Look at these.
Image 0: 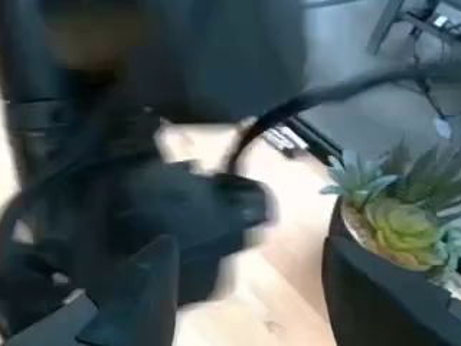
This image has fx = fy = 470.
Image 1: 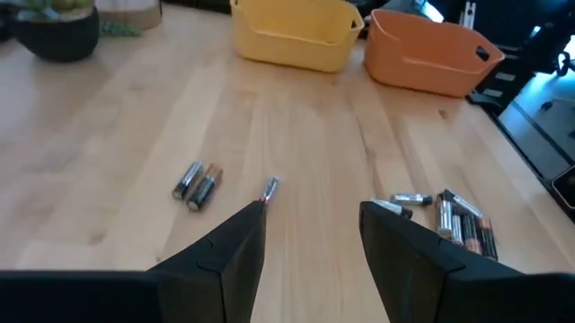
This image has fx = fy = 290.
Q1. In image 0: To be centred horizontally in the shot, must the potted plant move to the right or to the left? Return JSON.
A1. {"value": "left"}

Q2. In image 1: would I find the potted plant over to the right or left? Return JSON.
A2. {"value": "left"}

